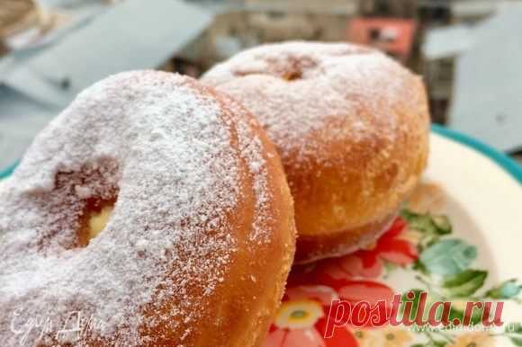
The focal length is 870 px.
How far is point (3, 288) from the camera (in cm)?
26.7
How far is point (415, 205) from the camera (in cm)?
35.0
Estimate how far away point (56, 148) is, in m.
0.292
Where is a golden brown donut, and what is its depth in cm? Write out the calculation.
Pixel: (335, 134)
Edges: (284, 44), (385, 227)
Span in the image = √((385 - 284)² + (227 - 44)²) = 209 px
True span ≈ 7.5 cm
Depth = focal length · true span / span in the image = 870 · 7.5 / 209 = 31.2 cm
